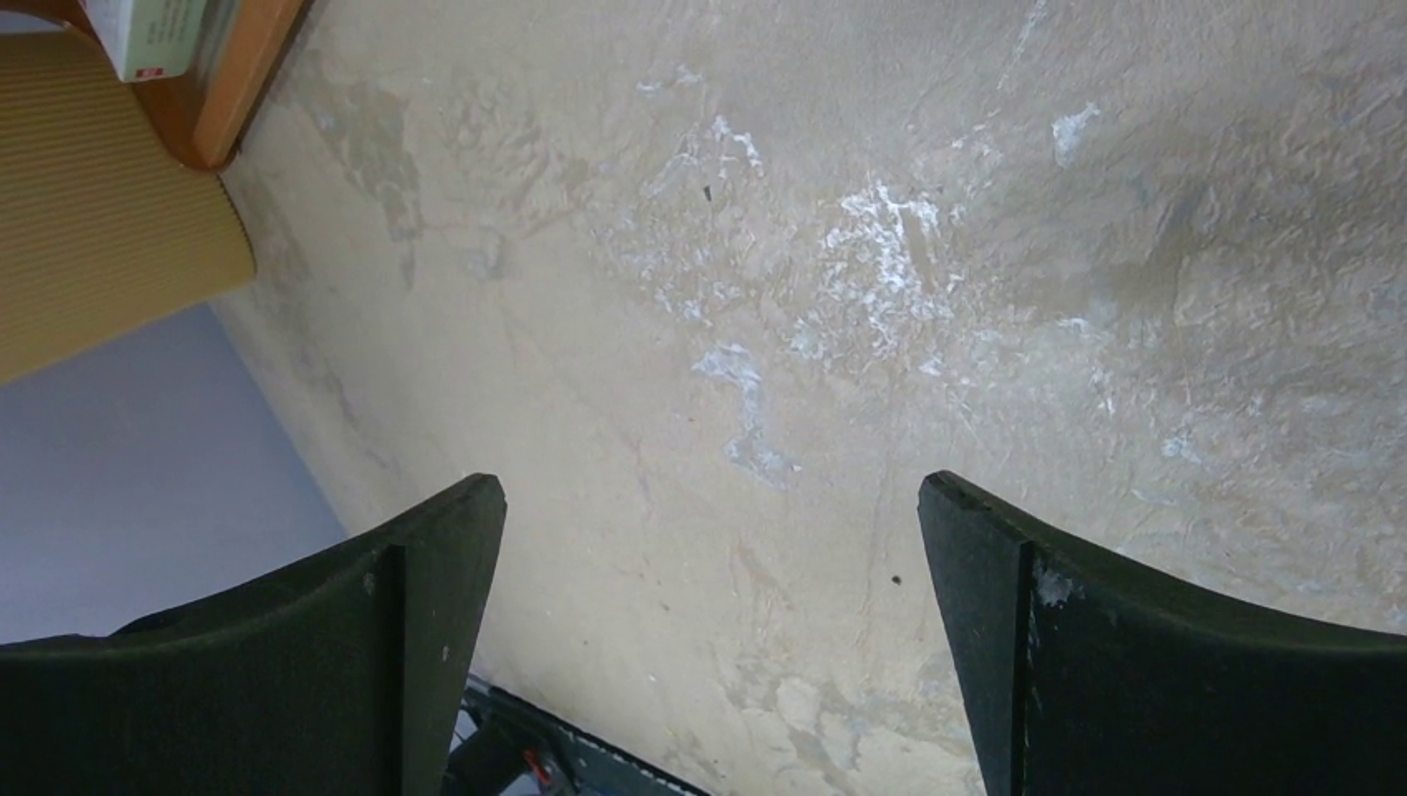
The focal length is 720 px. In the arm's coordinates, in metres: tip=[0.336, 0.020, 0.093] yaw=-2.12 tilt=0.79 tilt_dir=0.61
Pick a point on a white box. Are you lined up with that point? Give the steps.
White box: at (158, 40)
Where the gripper would land if lowered straight down: (909, 340)
Error right in the picture ≈ -0.408 m
Error up in the picture ≈ 0.047 m
Picture right, in the arm's axes = (cos(yaw), sin(yaw)) = (cos(-2.12), sin(-2.12)) = (-0.522, -0.853)
Picture up, in the arm's axes = (-sin(yaw), cos(yaw)) = (0.853, -0.522)
Move = error right × picture right + error up × picture up = -0.408 × (-0.522, -0.853) + 0.047 × (0.853, -0.522) = (0.253, 0.323) m
New position = tip + move = (0.336, 0.020) + (0.253, 0.323) = (0.589, 0.343) m
Distance to move = √(0.253² + 0.323²) = 0.410 m
Lined up (within 0.02 m)? 0.410 ≥ 0.02, so no
